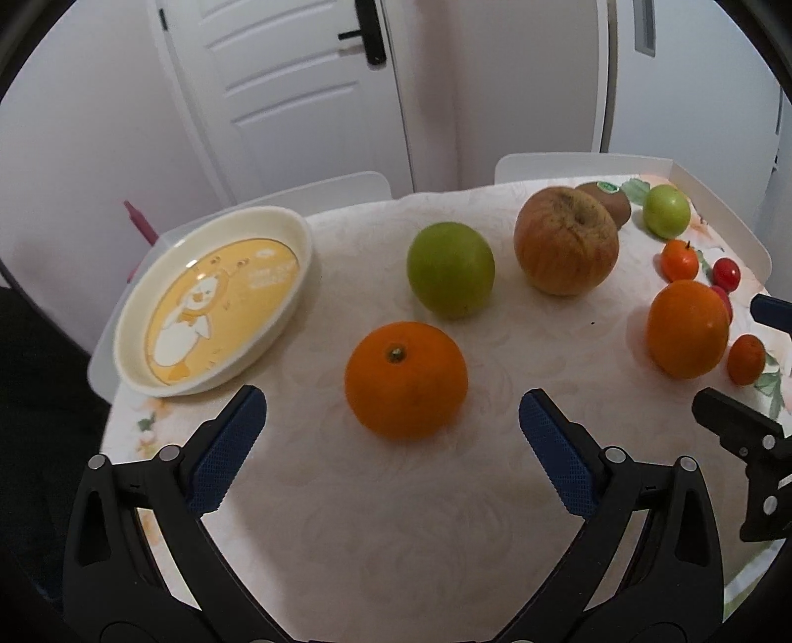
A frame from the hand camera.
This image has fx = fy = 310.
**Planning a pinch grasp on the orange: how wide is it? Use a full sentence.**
The estimated width of the orange is 0.055 m.

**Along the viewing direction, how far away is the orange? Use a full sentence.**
From where the picture was taken, the orange is about 0.119 m away.

